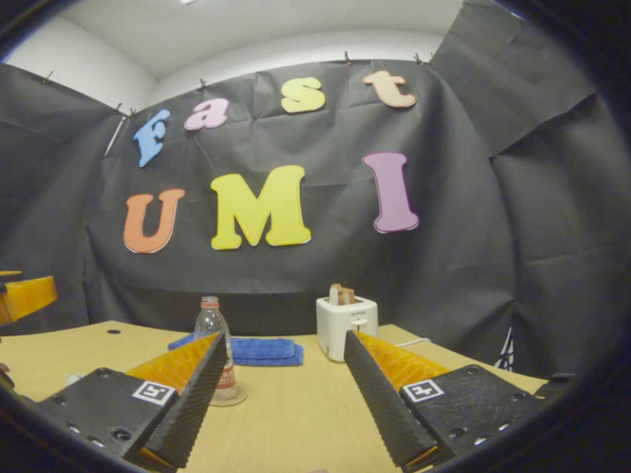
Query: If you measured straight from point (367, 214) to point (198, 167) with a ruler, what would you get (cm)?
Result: 68.0 centimetres
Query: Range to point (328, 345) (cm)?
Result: The camera is 51.6 centimetres from point (328, 345).
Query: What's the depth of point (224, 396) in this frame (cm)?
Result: Estimated at 29.3 centimetres.
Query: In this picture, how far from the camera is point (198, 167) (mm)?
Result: Somewhere near 867 millimetres.
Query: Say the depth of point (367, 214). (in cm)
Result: Maybe 78.0 centimetres.
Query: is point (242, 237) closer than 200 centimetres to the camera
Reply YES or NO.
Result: YES
